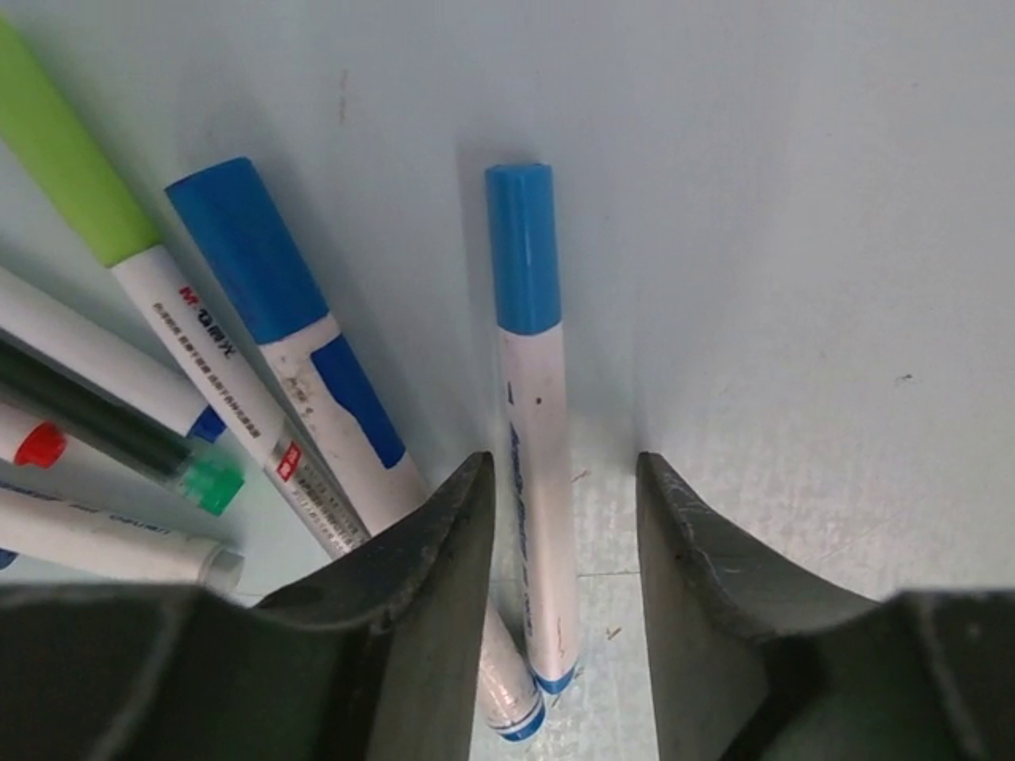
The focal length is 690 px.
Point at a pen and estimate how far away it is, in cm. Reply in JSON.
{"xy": [523, 229], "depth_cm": 12.3}
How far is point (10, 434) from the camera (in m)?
0.135
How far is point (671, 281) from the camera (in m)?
0.138
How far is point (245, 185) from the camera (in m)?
0.118
